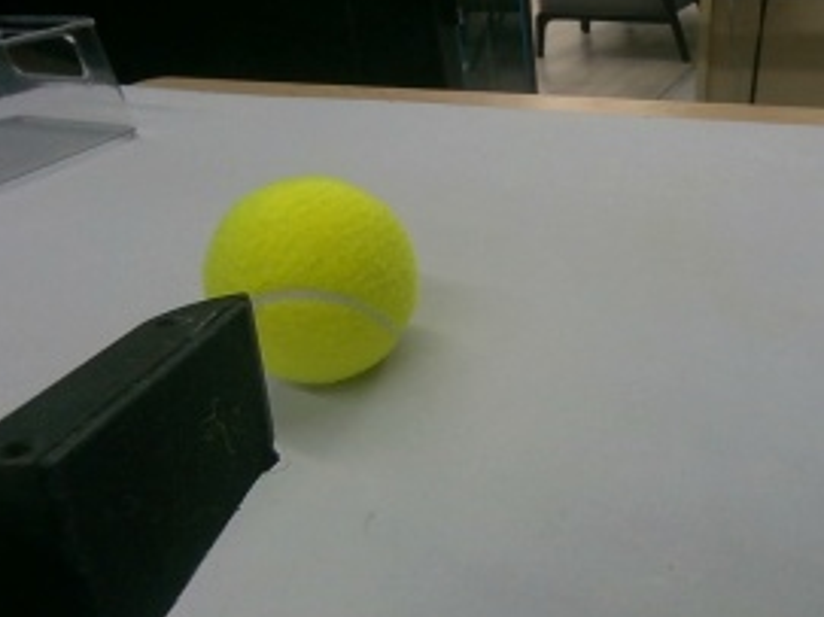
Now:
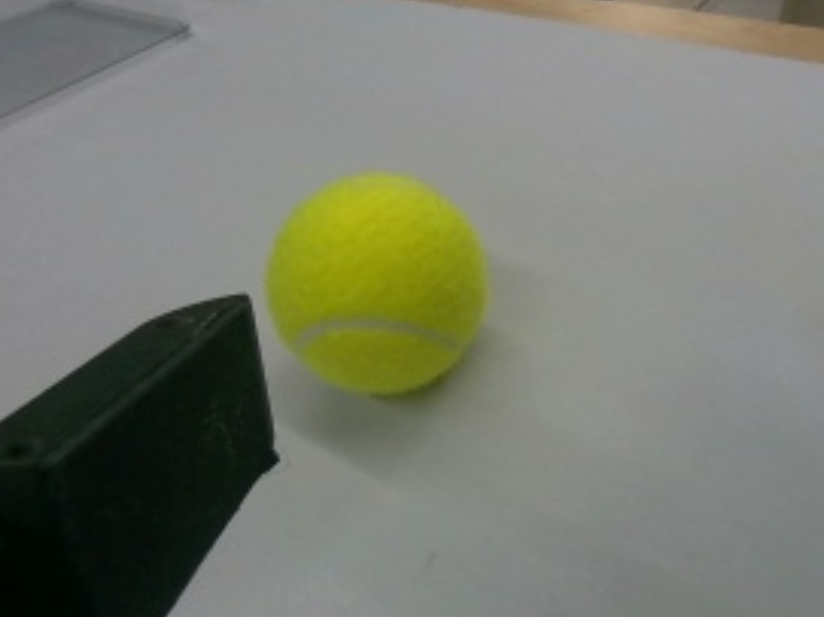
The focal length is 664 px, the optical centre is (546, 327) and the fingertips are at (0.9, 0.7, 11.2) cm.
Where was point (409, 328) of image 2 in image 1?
[341, 299]
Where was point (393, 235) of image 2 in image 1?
[324, 214]
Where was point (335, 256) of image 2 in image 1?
[269, 234]
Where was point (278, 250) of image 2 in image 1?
[214, 239]
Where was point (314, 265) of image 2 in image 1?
[249, 243]
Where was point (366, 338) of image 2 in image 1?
[300, 309]
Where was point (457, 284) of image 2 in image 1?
[387, 262]
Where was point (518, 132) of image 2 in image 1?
[449, 185]
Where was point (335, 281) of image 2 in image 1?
[270, 255]
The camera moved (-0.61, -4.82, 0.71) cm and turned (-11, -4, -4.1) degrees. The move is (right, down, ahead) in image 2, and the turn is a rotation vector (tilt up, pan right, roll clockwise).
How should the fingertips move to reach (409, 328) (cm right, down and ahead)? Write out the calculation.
Match in image 1: (341, 299)
Lens distortion: small
Without the rotation = (341, 299) rotated by (11, 4, 4.1) degrees = (393, 157)
Parallax in y = 157 - 328 = -171 px
Pixels from centre = 157 - 327 = -170 px
Depth = (focal length * move down - pixels from centre * move ahead) / parallax = (664 * (-4.82) - (-170) * 0.71) / (-171) = (-3200.48 - (-120.7)) / (-171) = -3079.78 / (-171) = 18.0 cm
Right of the camera = (x - centre x) * depth / focal length = (409 - 546) * 18.0 / 664 = -3.7 cm
Down from the camera = (y - centre y) * depth / focal length = (328 - 327) * 18.0 / 664 = 0.0 cm
From the fingertips = (right, down, depth) - fingertips = (-3.7, 0.0, 18.0) - (0.9, 0.7, 11.2) = (-4.6, -0.7, 6.8) cm
Between the fingers? no
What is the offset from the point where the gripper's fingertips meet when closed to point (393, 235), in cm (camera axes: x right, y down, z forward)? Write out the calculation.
Match in image 1: (324, 214)
Lens distortion: small
Without the rotation = (324, 214) rotated by (11, 4, 4.1) degrees = (377, 66)
Parallax in y = 66 - 235 = -169 px
Pixels from centre = 66 - 327 = -261 px
Depth = (focal length * move down - pixels from centre * move ahead) / parallax = (664 * (-4.82) - (-261) * 0.71) / (-169) = (-3200.48 - (-185.31)) / (-169) = -3015.17 / (-169) = 17.8 cm
Right of the camera = (x - centre x) * depth / focal length = (393 - 546) * 17.8 / 664 = -4.1 cm
Down from the camera = (y - centre y) * depth / focal length = (235 - 327) * 17.8 / 664 = -2.5 cm
From the fingertips = (right, down, depth) - fingertips = (-4.1, -2.5, 17.8) - (0.9, 0.7, 11.2) = (-5.0, -3.2, 6.6) cm
Between the fingers? no
